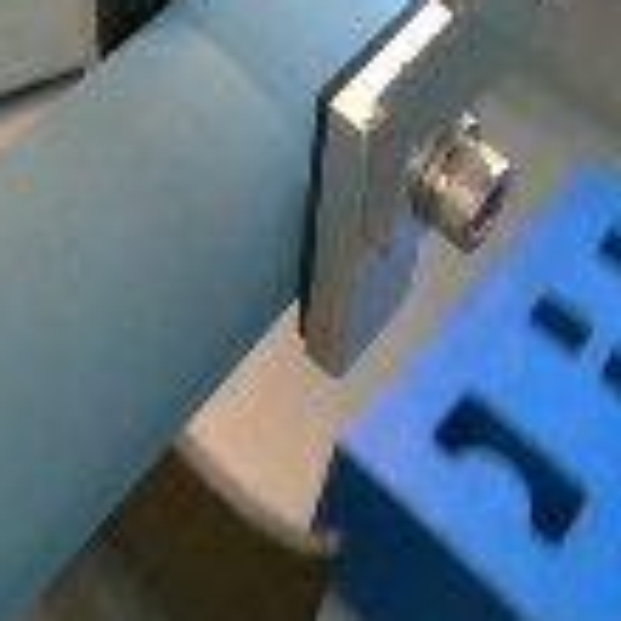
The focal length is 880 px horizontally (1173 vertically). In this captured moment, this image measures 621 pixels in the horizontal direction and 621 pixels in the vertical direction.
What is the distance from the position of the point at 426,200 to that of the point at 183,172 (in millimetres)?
33

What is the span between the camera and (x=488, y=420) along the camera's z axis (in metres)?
0.34

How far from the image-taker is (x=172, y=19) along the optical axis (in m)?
0.14

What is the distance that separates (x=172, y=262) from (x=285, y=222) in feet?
0.07

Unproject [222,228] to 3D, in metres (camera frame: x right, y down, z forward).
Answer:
(-0.012, -0.009, 0.123)

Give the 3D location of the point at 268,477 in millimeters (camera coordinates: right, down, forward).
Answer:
(-17, 50, 352)

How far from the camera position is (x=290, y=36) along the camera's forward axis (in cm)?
13.4

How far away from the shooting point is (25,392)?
0.348 ft

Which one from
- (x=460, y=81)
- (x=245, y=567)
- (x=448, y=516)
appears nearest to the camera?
(x=460, y=81)

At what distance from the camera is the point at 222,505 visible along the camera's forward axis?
262 millimetres

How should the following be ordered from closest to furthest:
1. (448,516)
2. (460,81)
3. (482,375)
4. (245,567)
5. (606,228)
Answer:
1. (460,81)
2. (245,567)
3. (448,516)
4. (482,375)
5. (606,228)

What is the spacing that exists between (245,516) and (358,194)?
0.15m

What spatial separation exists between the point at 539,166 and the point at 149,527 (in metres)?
0.35

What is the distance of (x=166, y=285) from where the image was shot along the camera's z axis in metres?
0.12

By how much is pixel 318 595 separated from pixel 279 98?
14.5 centimetres

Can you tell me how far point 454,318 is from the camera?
360mm

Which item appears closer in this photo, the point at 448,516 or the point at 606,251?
the point at 448,516

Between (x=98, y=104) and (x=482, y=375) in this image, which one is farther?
(x=482, y=375)

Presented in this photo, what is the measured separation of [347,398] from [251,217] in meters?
0.27

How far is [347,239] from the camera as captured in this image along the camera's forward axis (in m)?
0.12

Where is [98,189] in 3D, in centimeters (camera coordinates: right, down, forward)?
(-2.8, -1.2, 11.6)

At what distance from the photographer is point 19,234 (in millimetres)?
111

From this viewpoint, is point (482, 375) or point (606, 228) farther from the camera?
point (606, 228)
